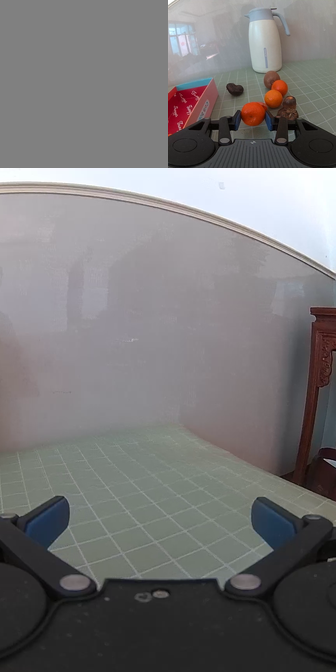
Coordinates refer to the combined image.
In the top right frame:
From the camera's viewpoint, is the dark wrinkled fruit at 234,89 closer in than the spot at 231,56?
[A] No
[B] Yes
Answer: B
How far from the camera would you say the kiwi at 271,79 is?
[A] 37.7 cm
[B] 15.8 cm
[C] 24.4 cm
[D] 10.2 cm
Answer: C
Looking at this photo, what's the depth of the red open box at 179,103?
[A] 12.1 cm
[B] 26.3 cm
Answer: B
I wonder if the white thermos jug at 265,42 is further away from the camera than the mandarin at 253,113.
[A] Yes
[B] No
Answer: A
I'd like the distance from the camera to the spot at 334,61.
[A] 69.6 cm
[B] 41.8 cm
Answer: B
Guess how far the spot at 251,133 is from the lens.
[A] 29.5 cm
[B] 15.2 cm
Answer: B
